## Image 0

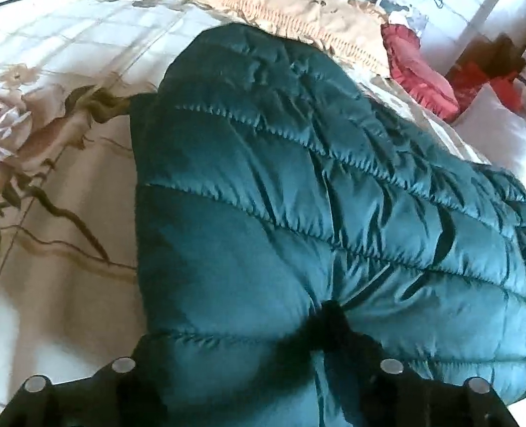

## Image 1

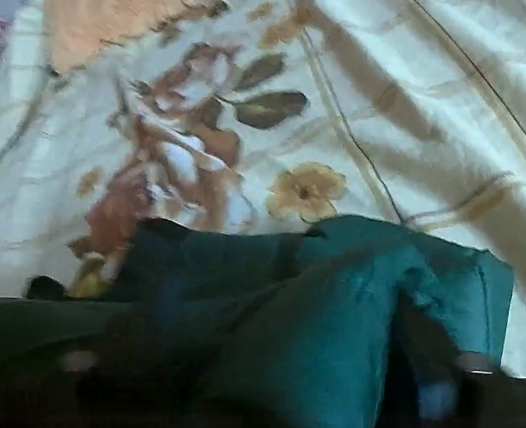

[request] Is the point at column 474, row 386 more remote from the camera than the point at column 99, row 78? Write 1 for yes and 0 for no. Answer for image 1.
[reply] 0
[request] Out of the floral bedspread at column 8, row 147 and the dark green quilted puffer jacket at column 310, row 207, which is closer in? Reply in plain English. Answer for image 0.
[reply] In the depth comparison of the floral bedspread at column 8, row 147 and the dark green quilted puffer jacket at column 310, row 207, the closer one is the dark green quilted puffer jacket.
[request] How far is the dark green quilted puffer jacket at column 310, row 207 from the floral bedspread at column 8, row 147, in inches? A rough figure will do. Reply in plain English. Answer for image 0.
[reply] The direct distance between the dark green quilted puffer jacket at column 310, row 207 and the floral bedspread at column 8, row 147 works out to 9 inches.
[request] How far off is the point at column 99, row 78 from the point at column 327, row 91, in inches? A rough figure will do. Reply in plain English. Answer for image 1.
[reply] The point at column 327, row 91 and the point at column 99, row 78 sit about 17 inches from each other.
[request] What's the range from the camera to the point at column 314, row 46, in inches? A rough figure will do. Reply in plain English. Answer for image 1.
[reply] From the lens, the point at column 314, row 46 is about 13 inches away.
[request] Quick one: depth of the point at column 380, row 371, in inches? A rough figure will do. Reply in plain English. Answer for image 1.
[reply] Relative to the camera, the point at column 380, row 371 sits at a depth of 4 inches.
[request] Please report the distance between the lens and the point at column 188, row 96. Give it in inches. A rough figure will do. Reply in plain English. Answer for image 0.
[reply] Seen from the camera, the point at column 188, row 96 lies at a depth of 5 inches.
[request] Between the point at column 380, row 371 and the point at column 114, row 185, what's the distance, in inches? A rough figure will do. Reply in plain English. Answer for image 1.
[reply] From the point at column 380, row 371 to the point at column 114, row 185 it is 13 inches.
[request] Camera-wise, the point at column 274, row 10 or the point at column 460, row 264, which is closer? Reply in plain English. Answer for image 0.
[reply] Out of the point at column 274, row 10 and the point at column 460, row 264, closest to the camera is the point at column 460, row 264.
